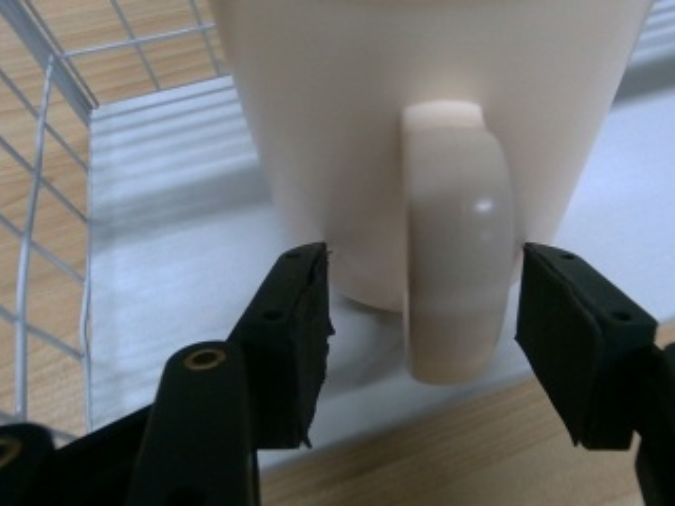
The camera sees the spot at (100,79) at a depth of 22 cm.
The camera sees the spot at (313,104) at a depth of 9 cm.
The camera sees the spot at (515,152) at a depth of 10 cm.
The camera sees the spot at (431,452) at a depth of 12 cm.
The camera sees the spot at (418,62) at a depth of 8 cm.
